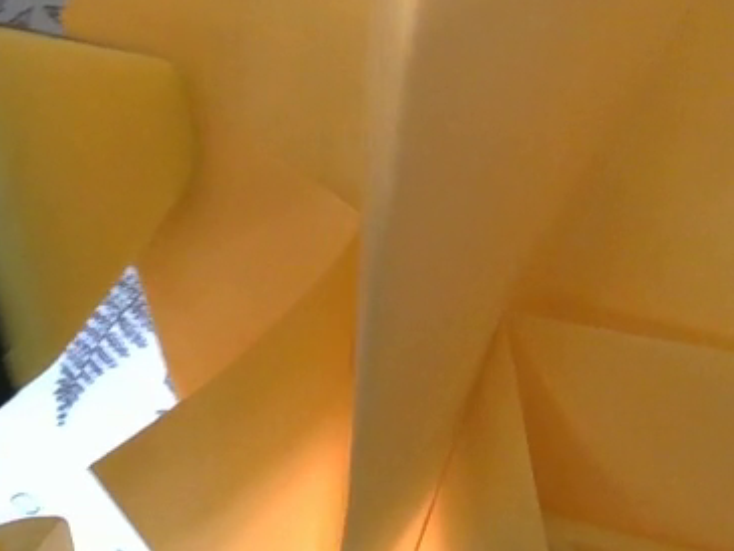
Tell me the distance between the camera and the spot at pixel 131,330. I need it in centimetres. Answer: 12 cm.
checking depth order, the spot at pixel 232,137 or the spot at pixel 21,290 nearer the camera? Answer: The spot at pixel 21,290.
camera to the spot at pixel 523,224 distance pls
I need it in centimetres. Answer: 9 cm.
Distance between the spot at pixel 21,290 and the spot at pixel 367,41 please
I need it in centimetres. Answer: 5 cm.
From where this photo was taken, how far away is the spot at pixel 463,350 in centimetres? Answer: 9 cm.
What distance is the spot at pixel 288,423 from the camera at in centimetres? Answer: 10 cm.
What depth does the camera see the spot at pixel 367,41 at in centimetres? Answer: 10 cm.
